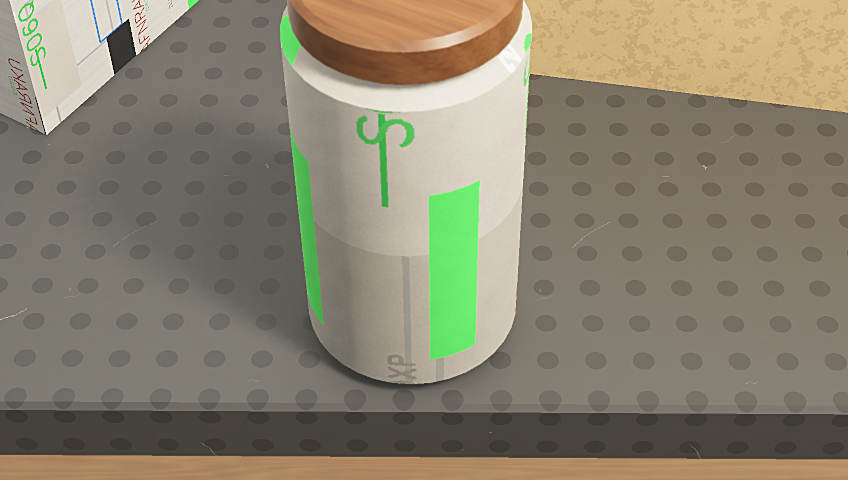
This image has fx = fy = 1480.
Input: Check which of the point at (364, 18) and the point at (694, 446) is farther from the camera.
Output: The point at (694, 446).
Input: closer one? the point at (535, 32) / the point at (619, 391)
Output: The point at (619, 391).
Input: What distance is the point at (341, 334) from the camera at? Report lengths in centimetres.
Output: About 46.9 cm.
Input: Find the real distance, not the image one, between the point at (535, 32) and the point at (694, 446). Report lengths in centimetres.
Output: About 17.4 cm.
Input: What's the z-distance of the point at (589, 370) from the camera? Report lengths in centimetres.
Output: About 48.6 cm.
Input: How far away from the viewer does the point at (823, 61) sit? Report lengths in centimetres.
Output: About 55.2 cm.
